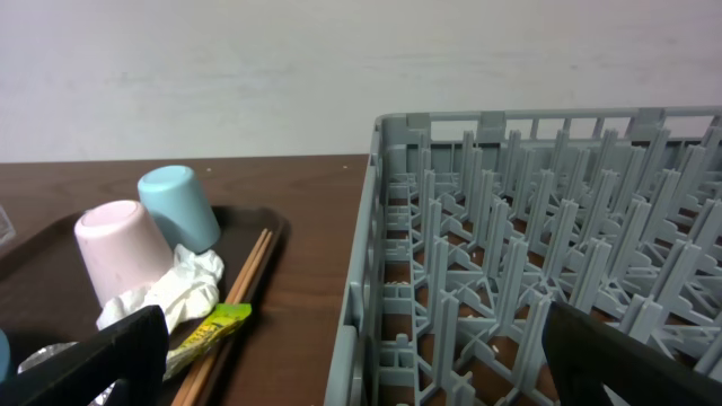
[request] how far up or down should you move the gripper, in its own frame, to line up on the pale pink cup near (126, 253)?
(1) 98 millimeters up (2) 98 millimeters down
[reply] (2) 98 millimeters down
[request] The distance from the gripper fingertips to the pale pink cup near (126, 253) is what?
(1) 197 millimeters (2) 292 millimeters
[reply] (2) 292 millimeters
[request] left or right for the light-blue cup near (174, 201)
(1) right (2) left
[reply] (2) left
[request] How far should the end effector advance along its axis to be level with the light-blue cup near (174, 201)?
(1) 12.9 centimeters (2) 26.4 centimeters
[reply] (2) 26.4 centimeters
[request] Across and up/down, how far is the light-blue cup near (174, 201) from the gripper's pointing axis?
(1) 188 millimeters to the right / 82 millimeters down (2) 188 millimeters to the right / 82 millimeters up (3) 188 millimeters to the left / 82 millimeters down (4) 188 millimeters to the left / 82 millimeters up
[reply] (3) 188 millimeters to the left / 82 millimeters down
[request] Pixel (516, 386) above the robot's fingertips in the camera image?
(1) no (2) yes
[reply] (1) no
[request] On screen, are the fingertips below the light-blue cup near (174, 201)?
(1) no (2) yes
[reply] (2) yes
